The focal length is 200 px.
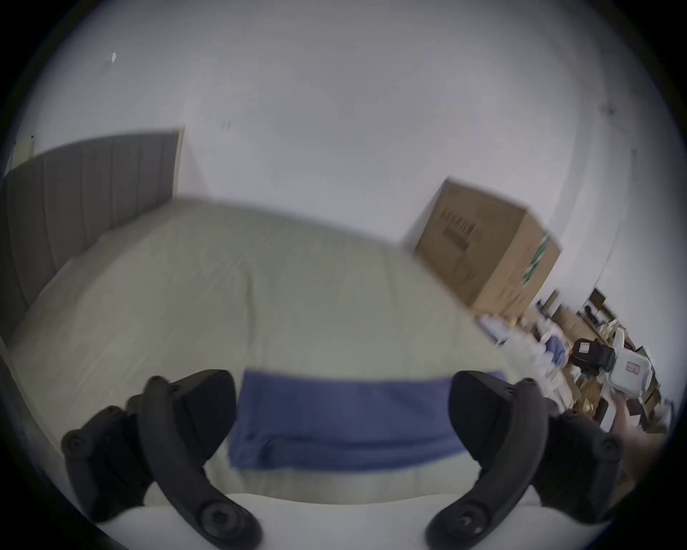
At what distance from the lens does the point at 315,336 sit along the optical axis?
412 mm

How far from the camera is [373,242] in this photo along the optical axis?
42.49 inches

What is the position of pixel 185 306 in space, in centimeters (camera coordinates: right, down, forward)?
(-33.0, 6.4, 33.6)

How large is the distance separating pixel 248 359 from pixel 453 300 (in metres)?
0.821

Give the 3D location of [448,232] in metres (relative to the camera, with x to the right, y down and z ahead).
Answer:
(0.554, -0.229, 0.971)

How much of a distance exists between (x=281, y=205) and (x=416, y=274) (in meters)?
0.775

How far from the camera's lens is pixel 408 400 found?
342mm

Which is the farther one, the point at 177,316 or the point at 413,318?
the point at 413,318

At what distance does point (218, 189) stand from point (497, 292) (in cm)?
147.4

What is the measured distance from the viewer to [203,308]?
0.353 metres

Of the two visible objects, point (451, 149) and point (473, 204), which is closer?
point (473, 204)

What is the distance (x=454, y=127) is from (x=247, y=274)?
50.57 inches

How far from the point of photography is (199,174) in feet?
2.717

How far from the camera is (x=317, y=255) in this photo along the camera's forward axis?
0.720 metres

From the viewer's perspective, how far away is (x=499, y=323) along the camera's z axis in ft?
2.533

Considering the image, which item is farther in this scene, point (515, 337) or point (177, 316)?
point (515, 337)

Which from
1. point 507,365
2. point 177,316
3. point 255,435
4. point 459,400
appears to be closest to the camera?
point 459,400

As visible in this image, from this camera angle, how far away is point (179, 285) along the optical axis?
0.371 m

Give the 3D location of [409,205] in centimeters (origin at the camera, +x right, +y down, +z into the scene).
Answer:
(38.5, -41.5, 111.2)

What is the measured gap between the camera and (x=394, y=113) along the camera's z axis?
0.808m

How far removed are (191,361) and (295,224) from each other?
759 millimetres

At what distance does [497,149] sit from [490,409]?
62.40 inches

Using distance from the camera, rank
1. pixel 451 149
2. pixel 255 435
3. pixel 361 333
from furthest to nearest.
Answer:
pixel 451 149, pixel 361 333, pixel 255 435
